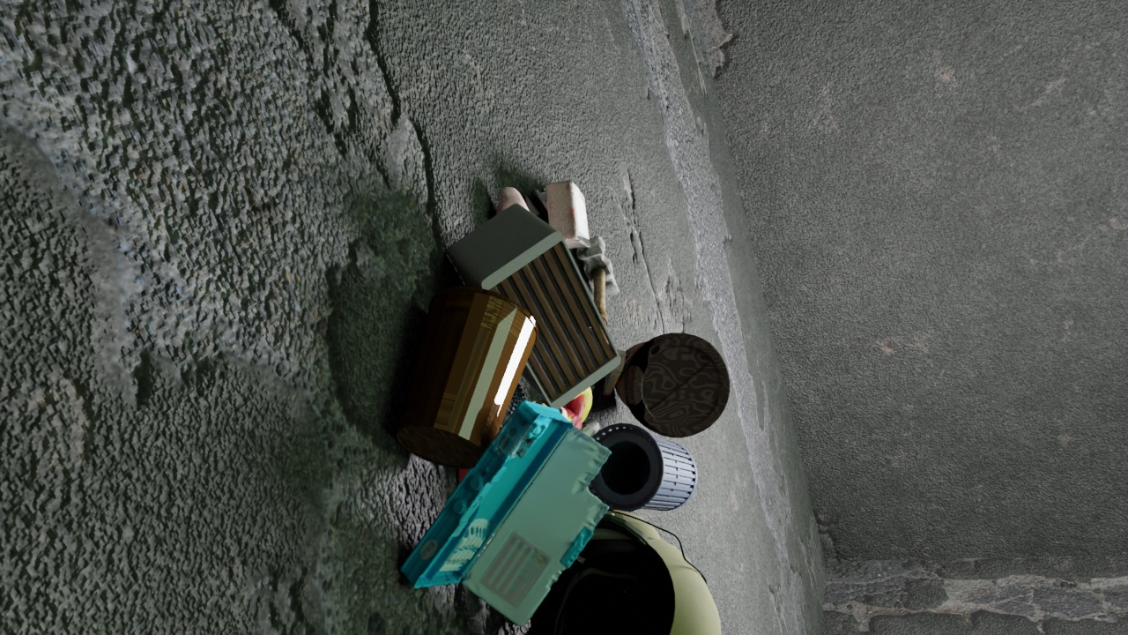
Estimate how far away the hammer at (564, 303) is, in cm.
128.6
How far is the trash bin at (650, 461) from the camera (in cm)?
138.6
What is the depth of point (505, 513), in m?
0.84
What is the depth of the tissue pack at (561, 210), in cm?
130.5
